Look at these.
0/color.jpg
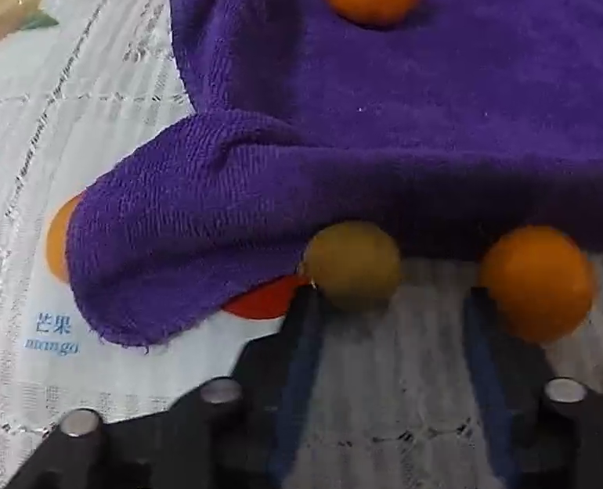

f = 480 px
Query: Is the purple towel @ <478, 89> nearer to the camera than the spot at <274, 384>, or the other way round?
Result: Measured from the camera, the closer of the spot at <274, 384> and the purple towel @ <478, 89> is the spot at <274, 384>.
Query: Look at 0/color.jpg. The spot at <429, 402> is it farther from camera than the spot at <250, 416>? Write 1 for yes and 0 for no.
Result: 1
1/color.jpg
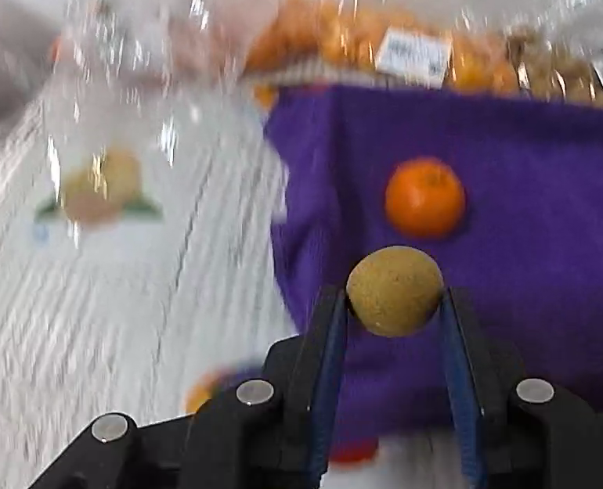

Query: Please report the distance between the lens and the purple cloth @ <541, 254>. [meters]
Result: The purple cloth @ <541, 254> appears at a camera distance of 0.250 m.
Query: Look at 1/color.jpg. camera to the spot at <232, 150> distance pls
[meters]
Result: The spot at <232, 150> lies at roughly 0.316 m from the camera.
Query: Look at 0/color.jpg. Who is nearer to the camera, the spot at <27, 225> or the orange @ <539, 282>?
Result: The nearer to the camera, of the spot at <27, 225> and the orange @ <539, 282>, is the orange @ <539, 282>.
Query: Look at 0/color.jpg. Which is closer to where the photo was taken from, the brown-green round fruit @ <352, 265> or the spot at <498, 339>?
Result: Looking at the brown-green round fruit @ <352, 265> and the spot at <498, 339>, the camera sits closer to the spot at <498, 339>.
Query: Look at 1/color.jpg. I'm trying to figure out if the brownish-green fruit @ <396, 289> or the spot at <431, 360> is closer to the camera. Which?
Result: When the brownish-green fruit @ <396, 289> and the spot at <431, 360> are compared by distance to the camera, the closer is the brownish-green fruit @ <396, 289>.
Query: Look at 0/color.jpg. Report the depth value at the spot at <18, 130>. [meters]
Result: The spot at <18, 130> lies at roughly 0.160 m from the camera.
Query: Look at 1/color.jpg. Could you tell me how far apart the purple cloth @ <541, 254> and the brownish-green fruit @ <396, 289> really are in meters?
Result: Measured point to point, the purple cloth @ <541, 254> and the brownish-green fruit @ <396, 289> are 0.177 m apart.
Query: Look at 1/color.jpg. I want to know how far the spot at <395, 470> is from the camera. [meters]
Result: Relative to the camera, the spot at <395, 470> sits at a depth of 0.184 m.
